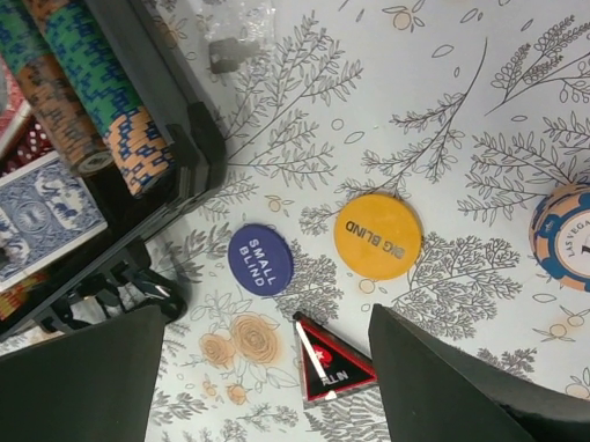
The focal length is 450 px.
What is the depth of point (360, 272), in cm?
25.6
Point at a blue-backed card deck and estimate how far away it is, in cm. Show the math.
Pixel: (37, 212)
Edges: (0, 179), (49, 263)
Size in pixels = √((49 - 0)² + (263 - 179)²) = 97 px
Real size ≈ 6.5 cm
Depth = focal length · real size / size in pixels = 450 · 6.5 / 97 = 30.2 cm
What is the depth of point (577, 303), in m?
0.206
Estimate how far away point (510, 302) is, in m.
0.222
